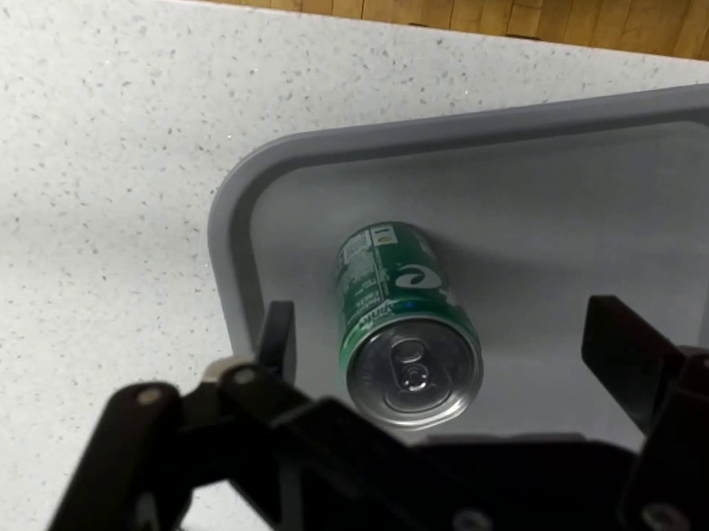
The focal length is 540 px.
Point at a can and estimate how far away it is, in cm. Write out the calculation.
Pixel: (410, 349)
Endpoints: (340, 348), (459, 304)
Size in the image = sqrt((459 - 340)**2 + (348 - 304)**2) = 127 px
Actual size ~ 5.0 cm
Depth = focal length * actual size / size in the image = 540 * 5.0 / 127 = 21.3 cm
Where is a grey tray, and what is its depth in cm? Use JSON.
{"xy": [574, 200], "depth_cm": 29.6}
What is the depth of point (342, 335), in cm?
22.1
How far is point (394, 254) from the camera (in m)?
0.249
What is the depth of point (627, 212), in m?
0.301
